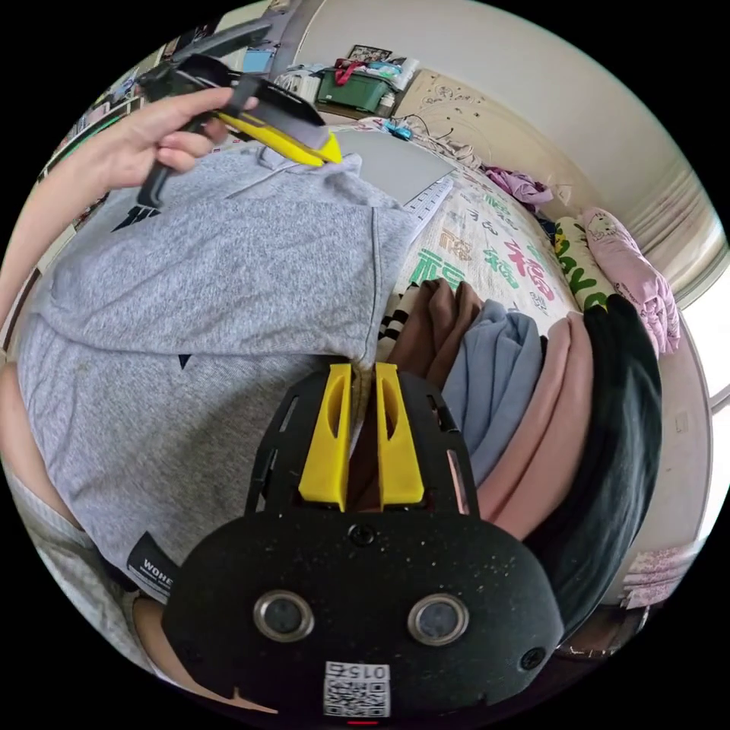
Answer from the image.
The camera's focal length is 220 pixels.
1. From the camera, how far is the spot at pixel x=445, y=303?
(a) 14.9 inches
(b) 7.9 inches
(b)
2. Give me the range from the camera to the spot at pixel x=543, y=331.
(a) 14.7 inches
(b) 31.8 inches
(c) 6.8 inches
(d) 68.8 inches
(a)
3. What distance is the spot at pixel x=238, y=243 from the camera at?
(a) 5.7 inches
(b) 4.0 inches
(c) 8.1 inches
(c)
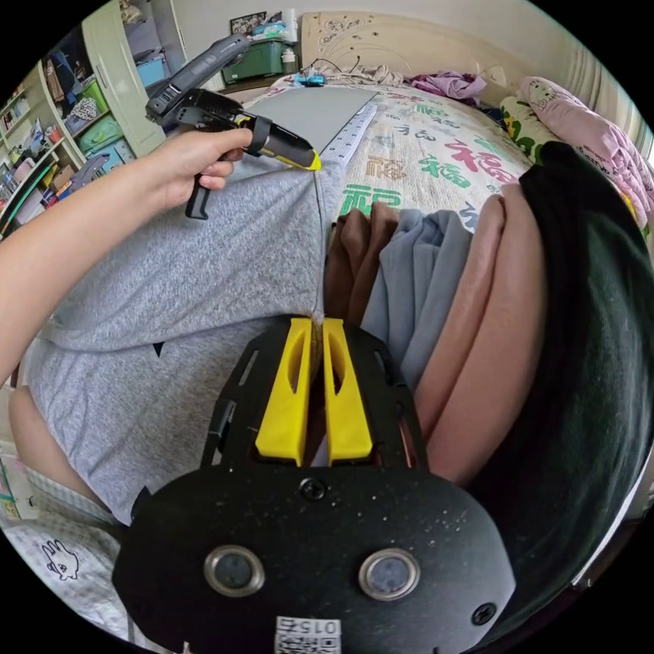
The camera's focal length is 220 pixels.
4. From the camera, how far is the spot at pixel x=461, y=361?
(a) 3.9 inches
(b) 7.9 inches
(a)
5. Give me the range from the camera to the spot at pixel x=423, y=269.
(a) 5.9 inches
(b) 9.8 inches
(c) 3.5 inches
(a)
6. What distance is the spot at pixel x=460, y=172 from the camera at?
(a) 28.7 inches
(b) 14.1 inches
(b)
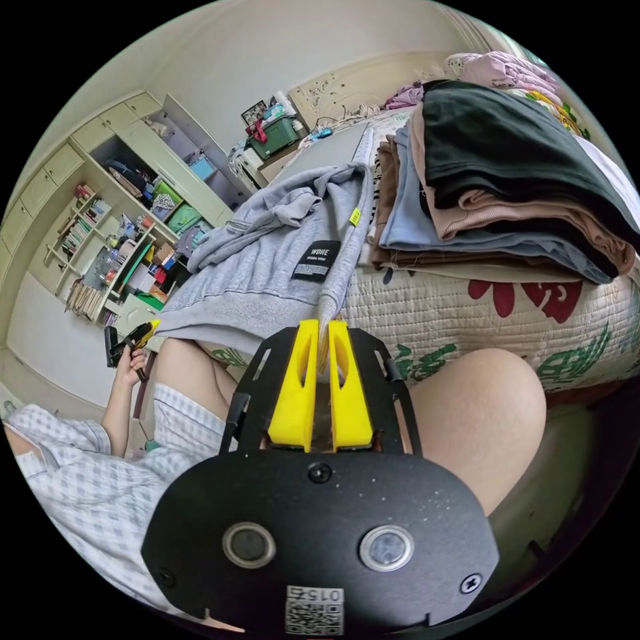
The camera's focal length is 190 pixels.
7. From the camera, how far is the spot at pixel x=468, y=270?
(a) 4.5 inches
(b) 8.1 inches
(b)
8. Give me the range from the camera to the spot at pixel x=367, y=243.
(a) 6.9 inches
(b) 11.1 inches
(b)
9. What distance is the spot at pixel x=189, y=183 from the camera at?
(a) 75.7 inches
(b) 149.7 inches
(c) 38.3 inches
(a)
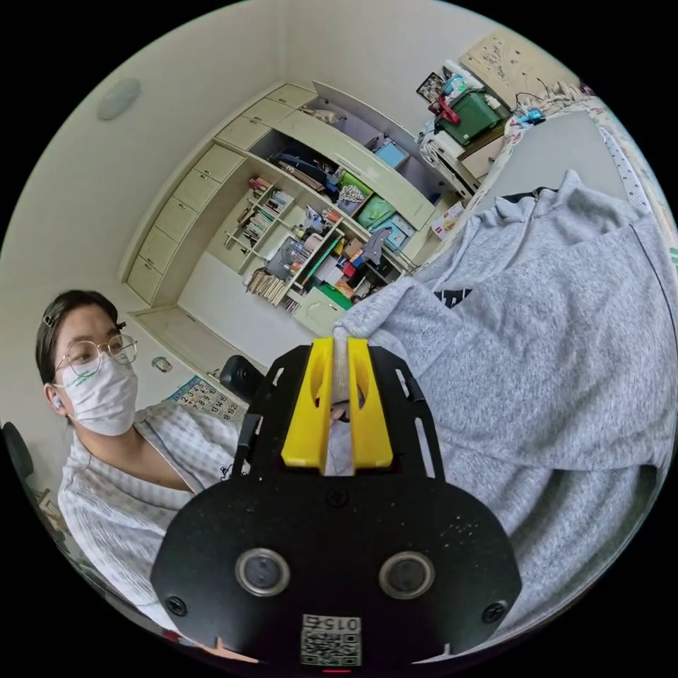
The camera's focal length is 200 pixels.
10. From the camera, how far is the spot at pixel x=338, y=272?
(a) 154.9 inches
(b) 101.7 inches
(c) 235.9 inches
(b)
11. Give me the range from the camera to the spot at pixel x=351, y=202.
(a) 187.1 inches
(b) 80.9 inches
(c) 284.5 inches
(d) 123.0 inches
(b)
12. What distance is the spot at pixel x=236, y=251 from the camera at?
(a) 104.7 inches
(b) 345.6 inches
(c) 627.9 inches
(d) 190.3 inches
(a)
